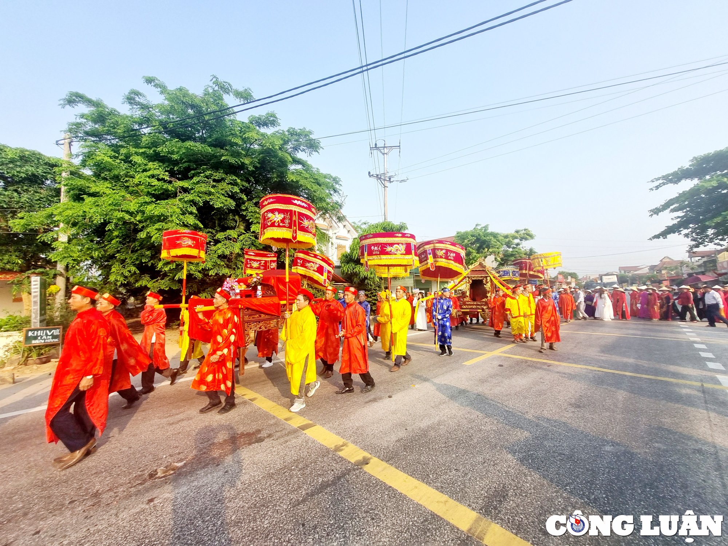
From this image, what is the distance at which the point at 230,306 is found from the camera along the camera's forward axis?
4.05m

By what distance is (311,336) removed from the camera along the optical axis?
4.03 meters

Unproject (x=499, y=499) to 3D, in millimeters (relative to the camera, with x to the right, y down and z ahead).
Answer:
(990, 1648, 2145)

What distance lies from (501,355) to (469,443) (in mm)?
4649

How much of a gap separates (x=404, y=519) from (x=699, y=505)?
2.08 m

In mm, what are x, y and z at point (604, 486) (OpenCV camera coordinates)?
(1849, 1645, 2268)

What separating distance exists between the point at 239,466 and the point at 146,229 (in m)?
9.66

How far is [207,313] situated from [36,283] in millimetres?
5567

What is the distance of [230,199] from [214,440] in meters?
9.36

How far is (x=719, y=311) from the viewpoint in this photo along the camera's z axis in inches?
454

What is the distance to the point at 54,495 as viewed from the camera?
2293mm

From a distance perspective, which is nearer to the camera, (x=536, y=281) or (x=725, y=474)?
(x=725, y=474)

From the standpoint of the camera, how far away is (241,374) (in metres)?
4.98

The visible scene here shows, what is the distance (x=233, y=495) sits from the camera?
2238mm

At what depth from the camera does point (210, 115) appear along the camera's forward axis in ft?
38.1

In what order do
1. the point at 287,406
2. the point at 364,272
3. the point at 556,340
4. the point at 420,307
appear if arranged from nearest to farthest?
the point at 287,406 → the point at 556,340 → the point at 420,307 → the point at 364,272

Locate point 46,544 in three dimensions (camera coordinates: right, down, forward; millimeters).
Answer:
(-1982, 1692, 1835)

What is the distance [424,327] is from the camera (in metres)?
12.8

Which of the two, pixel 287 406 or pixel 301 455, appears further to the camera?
pixel 287 406

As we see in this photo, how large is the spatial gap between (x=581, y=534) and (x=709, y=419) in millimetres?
3082

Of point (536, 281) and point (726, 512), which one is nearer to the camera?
point (726, 512)

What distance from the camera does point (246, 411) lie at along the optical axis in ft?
12.6

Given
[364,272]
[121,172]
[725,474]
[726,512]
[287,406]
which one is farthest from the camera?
[364,272]
